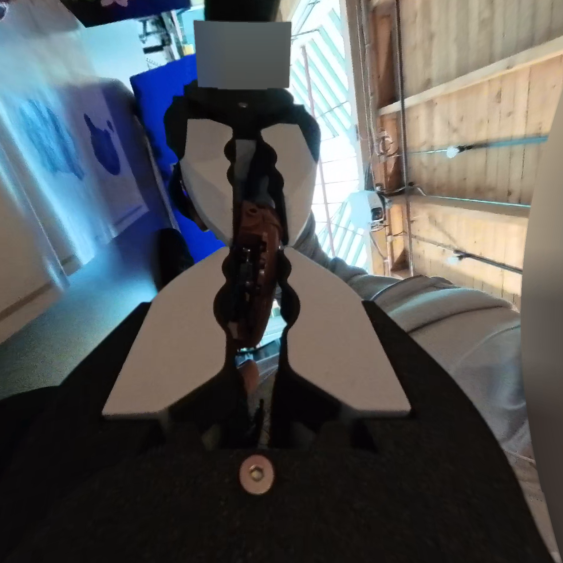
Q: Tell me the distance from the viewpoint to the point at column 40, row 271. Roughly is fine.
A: The distance between the lens and the point at column 40, row 271 is 0.10 m.
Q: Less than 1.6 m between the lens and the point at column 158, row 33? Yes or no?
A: no
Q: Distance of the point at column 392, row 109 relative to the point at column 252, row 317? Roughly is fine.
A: In the real scene, the point at column 252, row 317 and the point at column 392, row 109 are separated by 4.31 m, point to point.
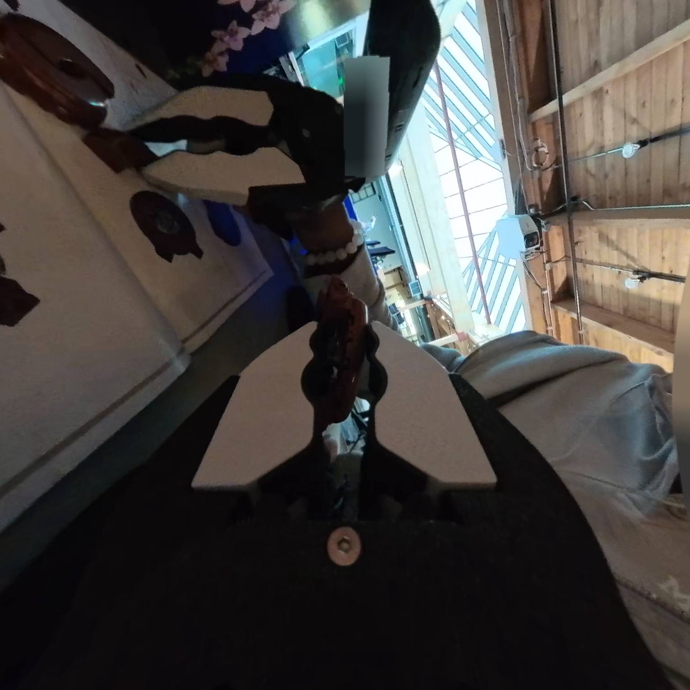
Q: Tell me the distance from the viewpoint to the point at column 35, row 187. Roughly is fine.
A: The distance between the lens and the point at column 35, row 187 is 0.09 m.
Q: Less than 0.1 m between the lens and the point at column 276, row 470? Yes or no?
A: yes
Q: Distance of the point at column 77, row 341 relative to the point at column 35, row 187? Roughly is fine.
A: In the real scene, the point at column 35, row 187 and the point at column 77, row 341 are separated by 0.05 m, point to point.
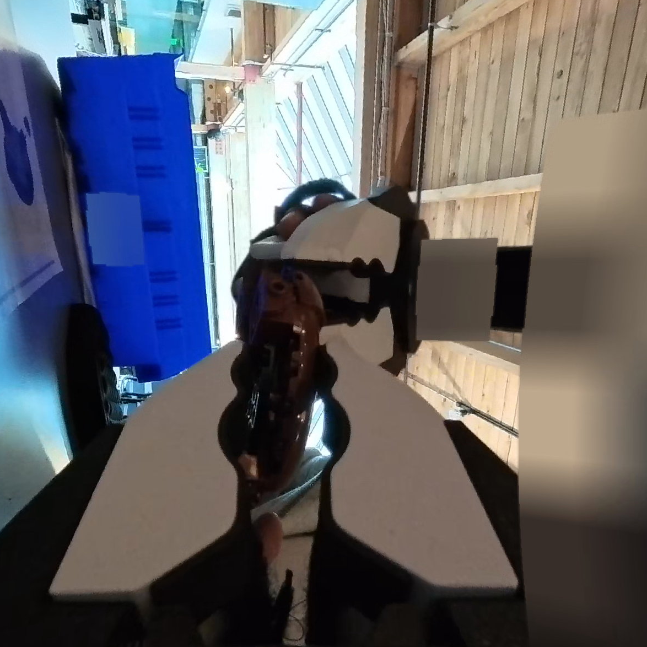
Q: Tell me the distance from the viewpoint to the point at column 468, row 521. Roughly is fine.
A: The distance between the lens and the point at column 468, row 521 is 0.07 m.
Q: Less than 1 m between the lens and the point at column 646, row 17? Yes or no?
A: no
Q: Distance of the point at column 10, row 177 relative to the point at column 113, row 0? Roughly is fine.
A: In the real scene, the point at column 113, row 0 and the point at column 10, row 177 are separated by 3.96 m, point to point.
